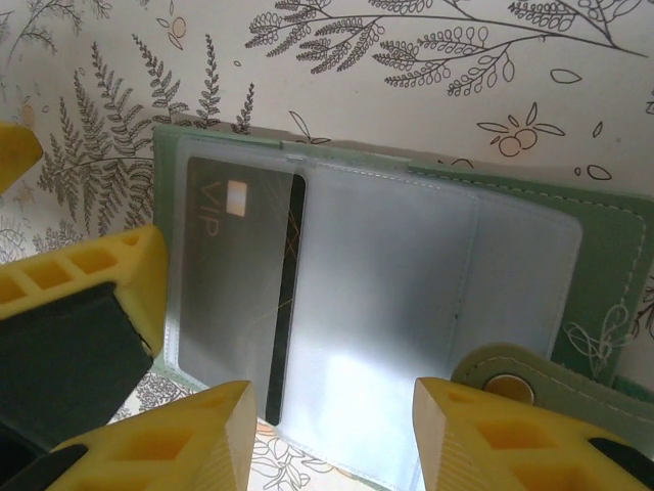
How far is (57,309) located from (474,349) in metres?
0.10

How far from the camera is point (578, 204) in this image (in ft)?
0.30

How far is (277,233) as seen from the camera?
0.13 m

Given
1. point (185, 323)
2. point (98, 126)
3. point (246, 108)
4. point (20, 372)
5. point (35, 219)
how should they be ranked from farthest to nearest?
point (35, 219) > point (98, 126) > point (185, 323) > point (246, 108) > point (20, 372)

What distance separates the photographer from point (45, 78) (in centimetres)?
20.1

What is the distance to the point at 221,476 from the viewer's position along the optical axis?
67mm

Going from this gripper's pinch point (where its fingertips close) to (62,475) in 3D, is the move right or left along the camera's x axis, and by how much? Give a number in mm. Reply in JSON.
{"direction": "left", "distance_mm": 40}

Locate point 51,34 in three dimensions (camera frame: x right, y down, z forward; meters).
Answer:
(-0.137, -0.103, 0.194)

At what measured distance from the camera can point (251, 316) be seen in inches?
5.63

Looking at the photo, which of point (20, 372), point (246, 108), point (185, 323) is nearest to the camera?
point (20, 372)

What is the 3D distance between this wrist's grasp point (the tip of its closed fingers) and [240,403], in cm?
2.4

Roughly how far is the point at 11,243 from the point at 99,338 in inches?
7.87

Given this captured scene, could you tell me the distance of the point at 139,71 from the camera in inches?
6.49

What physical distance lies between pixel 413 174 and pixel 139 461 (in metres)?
0.09

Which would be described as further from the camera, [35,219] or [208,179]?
[35,219]

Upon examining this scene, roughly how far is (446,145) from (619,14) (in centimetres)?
4.5

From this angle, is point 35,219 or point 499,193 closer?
point 499,193

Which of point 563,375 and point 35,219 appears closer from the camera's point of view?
point 563,375

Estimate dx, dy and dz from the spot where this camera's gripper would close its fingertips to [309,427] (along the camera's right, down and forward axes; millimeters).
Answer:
(-9, 29, 48)

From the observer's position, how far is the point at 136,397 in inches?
7.77

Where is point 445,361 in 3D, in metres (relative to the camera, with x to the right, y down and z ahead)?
(0.032, 0.032, 0.111)

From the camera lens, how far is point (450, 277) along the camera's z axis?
10.6 centimetres

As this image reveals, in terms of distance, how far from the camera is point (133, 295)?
0.353ft

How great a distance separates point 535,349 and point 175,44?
16.1 centimetres

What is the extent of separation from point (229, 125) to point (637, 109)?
0.12 m

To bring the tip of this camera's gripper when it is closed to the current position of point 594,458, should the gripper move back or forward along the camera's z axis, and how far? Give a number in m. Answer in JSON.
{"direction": "back", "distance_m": 0.035}

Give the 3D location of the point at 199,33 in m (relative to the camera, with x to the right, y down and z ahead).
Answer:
(-0.048, -0.078, 0.146)
